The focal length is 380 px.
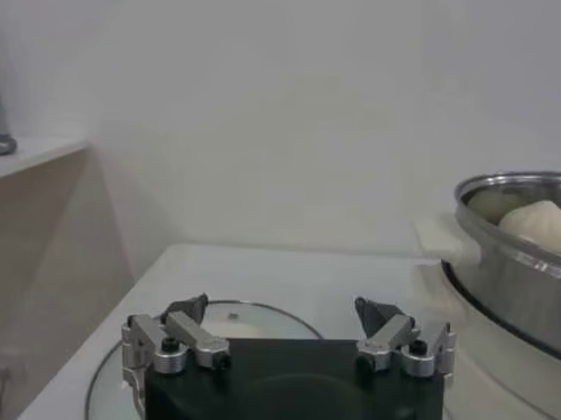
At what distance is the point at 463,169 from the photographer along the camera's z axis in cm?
65.7

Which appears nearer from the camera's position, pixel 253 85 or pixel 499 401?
pixel 499 401

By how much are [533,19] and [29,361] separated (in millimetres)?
1314

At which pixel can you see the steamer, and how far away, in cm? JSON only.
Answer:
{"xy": [542, 300], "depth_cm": 26.7}

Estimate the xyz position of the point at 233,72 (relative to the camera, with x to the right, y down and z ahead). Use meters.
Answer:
(-0.083, -0.240, 0.655)

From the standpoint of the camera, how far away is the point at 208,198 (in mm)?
737

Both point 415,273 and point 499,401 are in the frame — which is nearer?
point 499,401

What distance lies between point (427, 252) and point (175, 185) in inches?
21.08

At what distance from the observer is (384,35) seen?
1.993 ft

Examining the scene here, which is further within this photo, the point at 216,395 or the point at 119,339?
the point at 119,339

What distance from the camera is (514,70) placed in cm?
59.9

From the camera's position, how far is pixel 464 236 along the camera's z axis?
13.23 inches

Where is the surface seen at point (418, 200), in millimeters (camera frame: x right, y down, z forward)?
(248, -17, 684)

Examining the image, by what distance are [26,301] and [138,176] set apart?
1.556ft

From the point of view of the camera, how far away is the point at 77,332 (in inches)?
35.66

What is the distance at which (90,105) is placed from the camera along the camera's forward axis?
70.9 cm

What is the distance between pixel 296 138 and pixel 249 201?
0.494 ft

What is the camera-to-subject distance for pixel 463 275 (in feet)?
1.127
